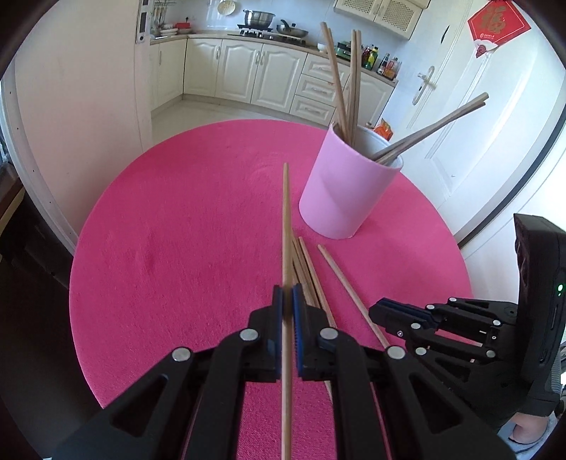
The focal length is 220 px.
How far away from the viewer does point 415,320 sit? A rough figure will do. Looks like 13 centimetres.
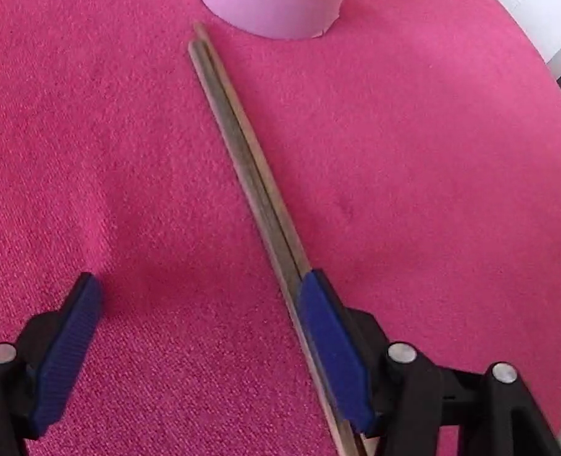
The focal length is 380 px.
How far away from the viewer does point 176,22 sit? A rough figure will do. Looks like 16 centimetres.
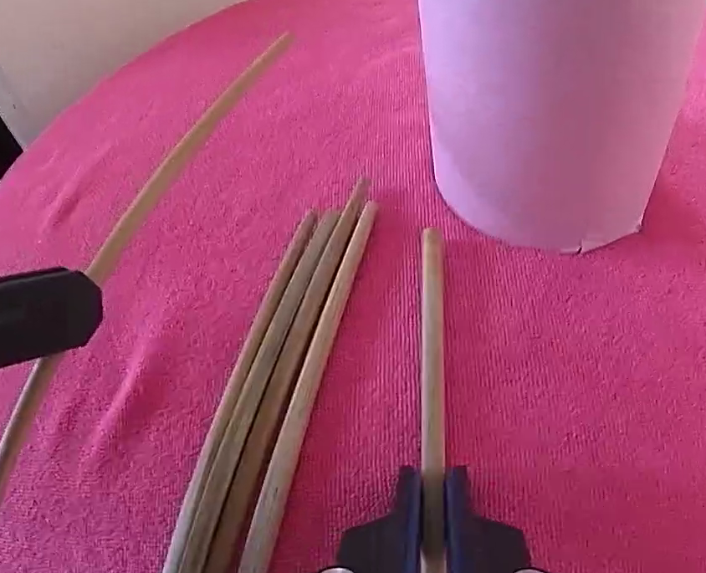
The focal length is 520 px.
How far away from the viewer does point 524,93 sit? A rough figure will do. Looks like 11 centimetres.
